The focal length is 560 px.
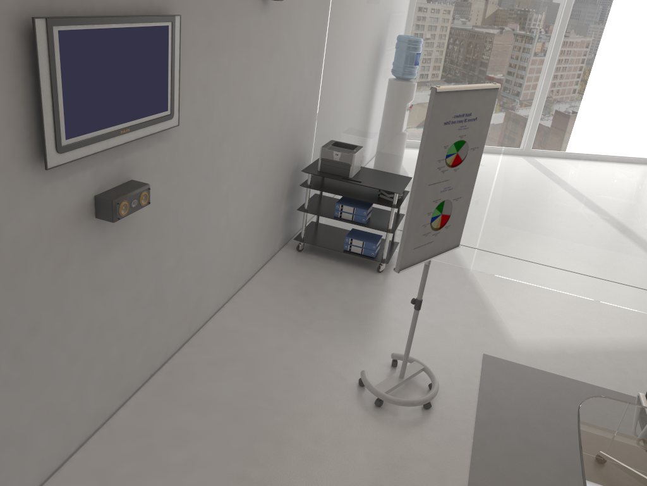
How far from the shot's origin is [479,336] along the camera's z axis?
4.67m

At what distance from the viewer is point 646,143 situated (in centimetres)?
490

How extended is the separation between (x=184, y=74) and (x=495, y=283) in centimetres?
374

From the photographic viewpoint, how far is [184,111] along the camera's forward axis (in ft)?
10.9

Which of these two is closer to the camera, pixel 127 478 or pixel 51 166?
pixel 51 166

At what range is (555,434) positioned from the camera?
3701 mm

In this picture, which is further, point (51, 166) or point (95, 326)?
point (95, 326)

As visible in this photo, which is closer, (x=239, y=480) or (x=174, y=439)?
(x=239, y=480)

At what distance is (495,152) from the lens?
5.32m

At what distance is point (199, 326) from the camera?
4281mm

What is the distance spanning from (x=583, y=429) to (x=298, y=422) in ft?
5.39

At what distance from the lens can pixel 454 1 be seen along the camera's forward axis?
496 cm

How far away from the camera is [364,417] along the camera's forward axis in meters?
3.63

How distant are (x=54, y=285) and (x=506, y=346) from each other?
3455 millimetres

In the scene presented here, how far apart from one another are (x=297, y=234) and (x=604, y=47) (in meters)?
3.36

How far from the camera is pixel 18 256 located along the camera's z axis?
2.35 m

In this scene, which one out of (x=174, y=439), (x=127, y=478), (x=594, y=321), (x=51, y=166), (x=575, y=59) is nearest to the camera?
(x=51, y=166)

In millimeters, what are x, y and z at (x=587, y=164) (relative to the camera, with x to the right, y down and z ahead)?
(2405, -717, 5108)

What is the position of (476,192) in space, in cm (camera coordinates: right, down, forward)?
(150, -50, 552)

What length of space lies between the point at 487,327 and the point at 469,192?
175 cm

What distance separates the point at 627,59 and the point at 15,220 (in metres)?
4.75

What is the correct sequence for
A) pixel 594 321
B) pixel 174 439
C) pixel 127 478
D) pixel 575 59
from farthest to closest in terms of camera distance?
pixel 594 321, pixel 575 59, pixel 174 439, pixel 127 478

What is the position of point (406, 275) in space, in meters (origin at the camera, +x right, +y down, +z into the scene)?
(0.82, 0.32, 5.52)
